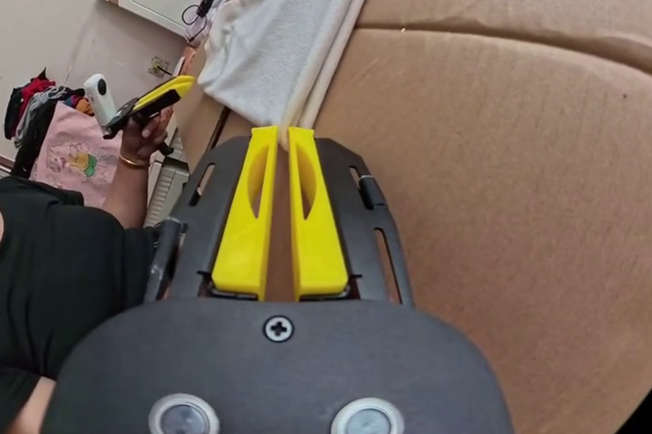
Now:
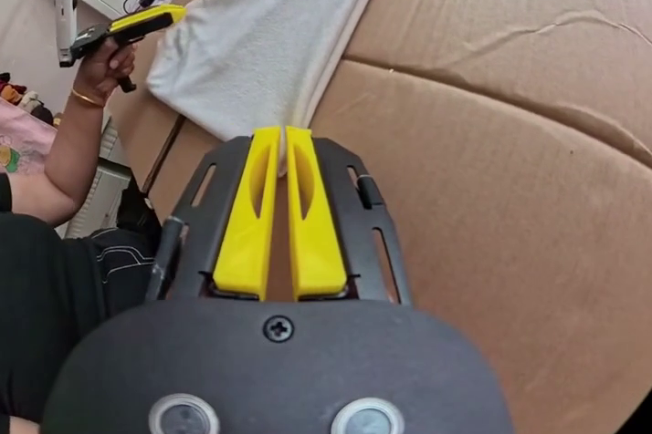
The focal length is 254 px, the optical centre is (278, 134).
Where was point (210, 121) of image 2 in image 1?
[246, 108]
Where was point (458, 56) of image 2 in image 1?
[473, 0]
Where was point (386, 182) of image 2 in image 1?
[395, 153]
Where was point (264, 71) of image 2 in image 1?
[287, 54]
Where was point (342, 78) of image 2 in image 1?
[355, 47]
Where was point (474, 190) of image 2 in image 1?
[497, 155]
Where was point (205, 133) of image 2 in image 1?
[243, 120]
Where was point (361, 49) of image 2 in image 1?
[373, 15]
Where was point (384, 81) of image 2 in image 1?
[396, 42]
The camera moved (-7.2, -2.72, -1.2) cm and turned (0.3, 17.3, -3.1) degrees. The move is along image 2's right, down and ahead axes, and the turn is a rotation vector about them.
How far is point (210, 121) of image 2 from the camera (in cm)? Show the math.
Same point in image 1: (246, 108)
Lens distortion: small
With the camera's turn undone = (246, 108) rotated by (-0.3, -17.3, 3.1) degrees = (164, 103)
Shift in x = 164 − 210 = -46 px
Pixels from centre = 164 − 278 = -114 px
Depth = (focal length × move right − pixels from centre × move ahead) ÷ shift = (254 × (-7.2) − (-114) × (-1.2)) ÷ (-46) = (-1828.8 − 136.8) ÷ (-46) = -1965.6 ÷ (-46) = 42.7 cm
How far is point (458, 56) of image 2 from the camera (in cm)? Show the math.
Same point in image 1: (473, 0)
Lens distortion: too large to triangulate
Estimated depth ≈ 22.8 cm
